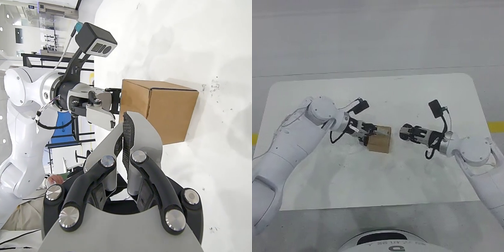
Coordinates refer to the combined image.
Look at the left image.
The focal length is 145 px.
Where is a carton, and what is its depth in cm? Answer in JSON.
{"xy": [164, 112], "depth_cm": 18.7}
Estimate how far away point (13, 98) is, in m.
0.281
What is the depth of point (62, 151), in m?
3.106
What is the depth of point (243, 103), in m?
0.146
